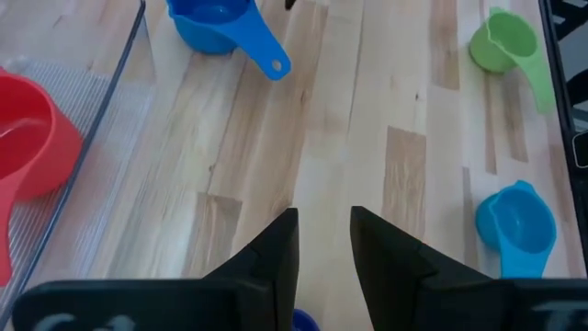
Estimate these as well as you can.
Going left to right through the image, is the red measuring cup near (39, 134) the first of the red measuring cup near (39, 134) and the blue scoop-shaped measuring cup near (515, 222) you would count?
yes

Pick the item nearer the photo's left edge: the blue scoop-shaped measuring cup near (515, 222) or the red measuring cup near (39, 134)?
the red measuring cup

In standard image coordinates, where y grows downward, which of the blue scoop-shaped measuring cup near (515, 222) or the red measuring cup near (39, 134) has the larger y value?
the blue scoop-shaped measuring cup

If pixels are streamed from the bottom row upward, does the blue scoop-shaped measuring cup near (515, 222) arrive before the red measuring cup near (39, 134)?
yes

